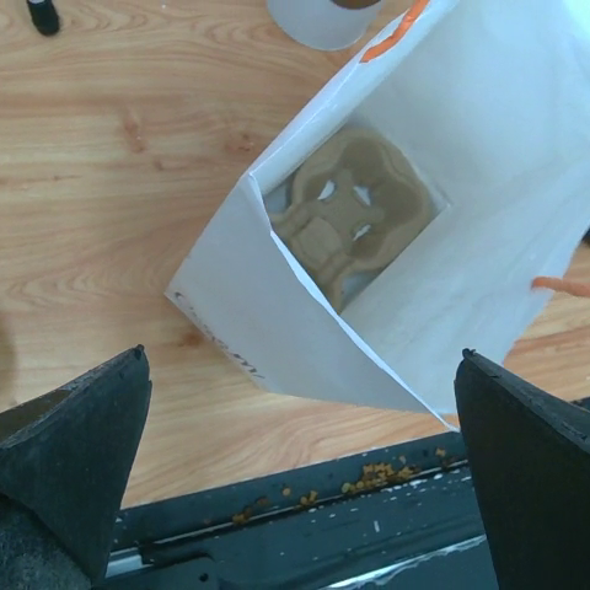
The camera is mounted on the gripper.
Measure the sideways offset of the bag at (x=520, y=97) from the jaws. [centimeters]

12.8 cm right or so.

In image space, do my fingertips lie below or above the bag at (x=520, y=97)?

In the photo, the fingertips are below the bag at (x=520, y=97).

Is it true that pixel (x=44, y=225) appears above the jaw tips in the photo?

Yes.

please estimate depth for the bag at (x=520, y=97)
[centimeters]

Close to 31.5 cm.

